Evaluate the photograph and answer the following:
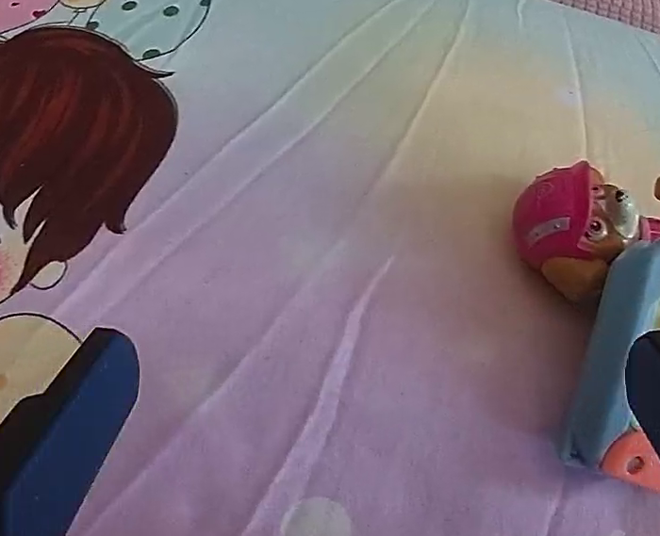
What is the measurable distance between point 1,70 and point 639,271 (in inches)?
10.18

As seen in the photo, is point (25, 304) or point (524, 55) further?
point (524, 55)

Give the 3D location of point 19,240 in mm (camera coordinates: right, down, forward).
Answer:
(-109, -6, 183)

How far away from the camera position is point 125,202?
7.56 inches

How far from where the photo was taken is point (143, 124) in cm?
20.8

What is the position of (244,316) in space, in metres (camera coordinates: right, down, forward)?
(-0.026, 0.015, 0.177)

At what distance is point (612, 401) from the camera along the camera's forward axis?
0.143m

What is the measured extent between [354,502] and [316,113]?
0.458ft

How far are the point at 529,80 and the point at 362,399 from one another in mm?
153

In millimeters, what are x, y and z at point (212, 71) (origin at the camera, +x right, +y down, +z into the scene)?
(-49, -79, 224)

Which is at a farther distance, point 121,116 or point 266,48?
point 266,48

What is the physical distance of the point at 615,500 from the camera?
0.496 feet

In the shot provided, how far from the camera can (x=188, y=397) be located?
6.50 inches

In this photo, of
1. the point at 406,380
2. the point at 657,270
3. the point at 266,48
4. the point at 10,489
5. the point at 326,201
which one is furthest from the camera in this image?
the point at 266,48

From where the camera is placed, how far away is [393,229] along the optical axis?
0.193 m

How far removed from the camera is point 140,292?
0.178 metres

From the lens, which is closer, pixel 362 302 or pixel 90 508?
pixel 90 508

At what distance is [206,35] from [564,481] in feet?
0.726

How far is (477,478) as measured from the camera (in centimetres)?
15.7

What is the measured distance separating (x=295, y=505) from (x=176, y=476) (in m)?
0.034

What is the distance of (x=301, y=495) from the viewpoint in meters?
0.154

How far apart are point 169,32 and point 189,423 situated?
168 millimetres

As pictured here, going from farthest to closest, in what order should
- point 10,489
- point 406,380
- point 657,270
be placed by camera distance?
point 406,380 > point 657,270 > point 10,489
